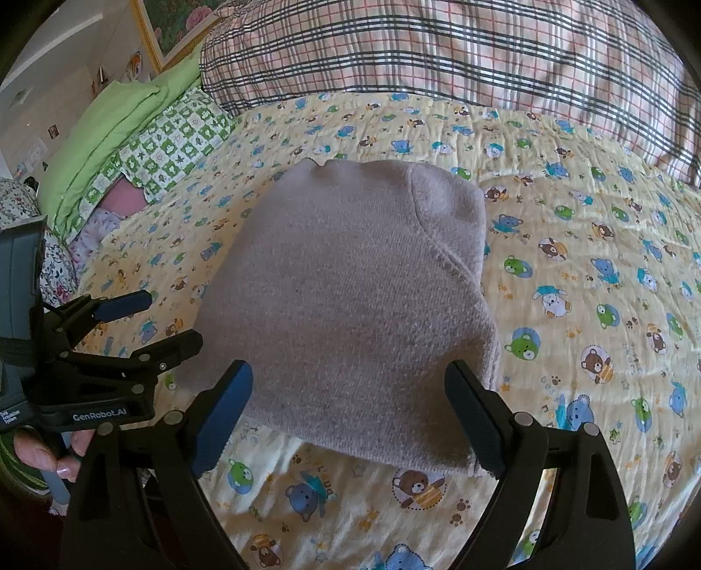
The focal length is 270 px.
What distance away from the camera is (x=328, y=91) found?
48.7cm

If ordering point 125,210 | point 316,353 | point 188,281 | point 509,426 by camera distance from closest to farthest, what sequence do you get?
point 509,426 < point 316,353 < point 188,281 < point 125,210

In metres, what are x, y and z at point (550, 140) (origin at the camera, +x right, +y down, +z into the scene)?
(0.297, -0.219, 0.269)

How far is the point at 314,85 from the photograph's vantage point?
48.6 centimetres

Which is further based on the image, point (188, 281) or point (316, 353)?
point (188, 281)

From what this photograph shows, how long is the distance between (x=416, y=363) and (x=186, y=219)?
0.467m

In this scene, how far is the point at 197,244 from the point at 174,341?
25.8 centimetres

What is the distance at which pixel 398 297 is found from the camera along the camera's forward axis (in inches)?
6.39

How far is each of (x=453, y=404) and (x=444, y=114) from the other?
0.461m

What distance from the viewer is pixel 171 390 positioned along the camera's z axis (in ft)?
0.676

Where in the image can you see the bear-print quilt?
[592, 263]

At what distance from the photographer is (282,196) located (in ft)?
0.844

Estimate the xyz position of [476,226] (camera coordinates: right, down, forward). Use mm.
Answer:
(107, -53, 205)

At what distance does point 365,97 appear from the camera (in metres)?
0.440

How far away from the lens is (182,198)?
495 millimetres

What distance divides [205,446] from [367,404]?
90 millimetres

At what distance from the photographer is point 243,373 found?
10.3 cm
